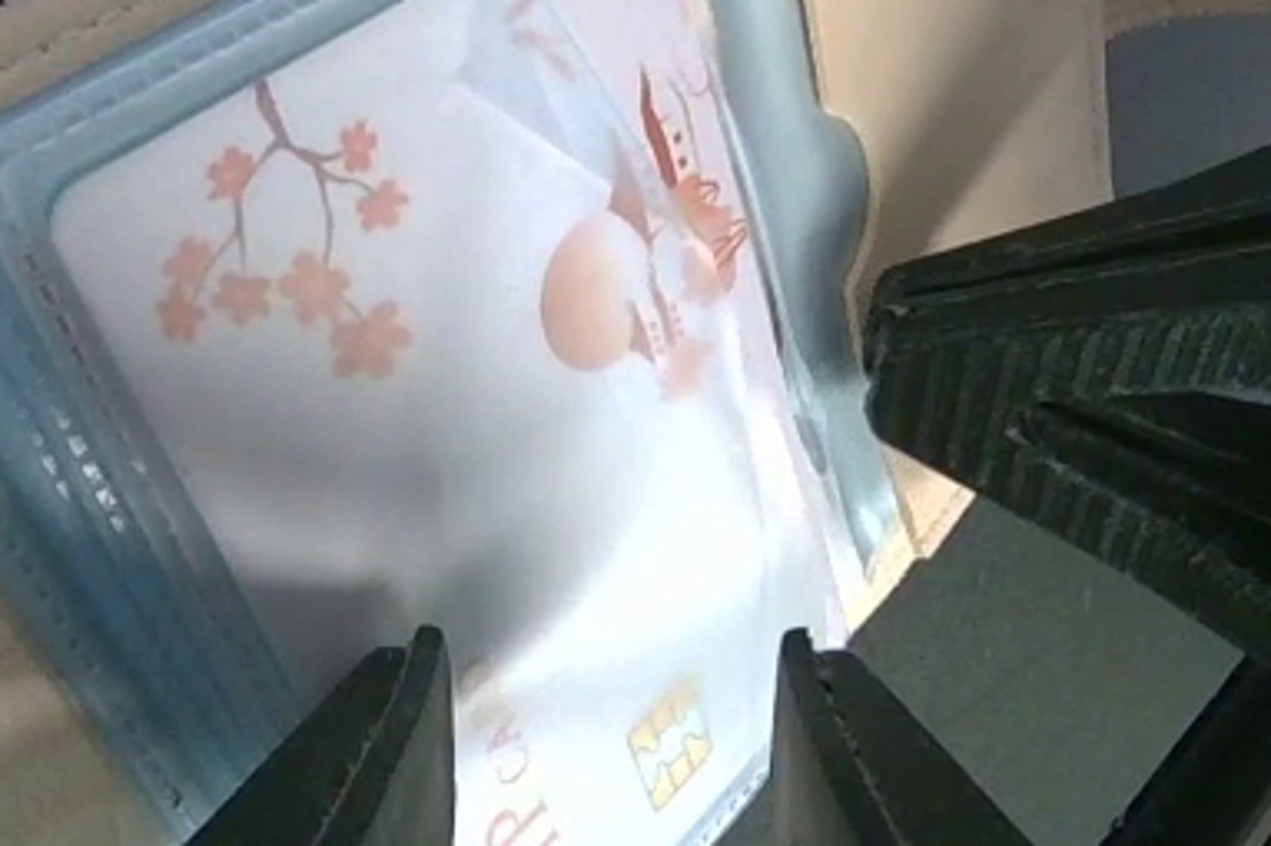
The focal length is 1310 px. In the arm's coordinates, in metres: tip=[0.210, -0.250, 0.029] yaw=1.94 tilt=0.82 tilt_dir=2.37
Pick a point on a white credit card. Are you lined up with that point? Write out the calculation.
White credit card: at (436, 356)
Spot straight below the gripper: (473, 645)
Offset right in the picture: about -0.004 m
Offset up in the picture: about 0.025 m
Picture right, in the arm's axes = (cos(yaw), sin(yaw)) = (cos(1.94), sin(1.94)) = (-0.361, 0.933)
Picture up, in the arm's axes = (-sin(yaw), cos(yaw)) = (-0.933, -0.361)
Move = offset right * picture right + offset up * picture up = -0.004 * (-0.361, 0.933) + 0.025 * (-0.933, -0.361) = (-0.022, -0.013) m
Goal = tip + move = (0.210, -0.250) + (-0.022, -0.013) = (0.188, -0.263) m
Distance to move = sqrt((-0.022)^2 + (-0.013)^2) = 0.026 m
Lined up (within 0.02 m)? 0.026 >= 0.02, so no
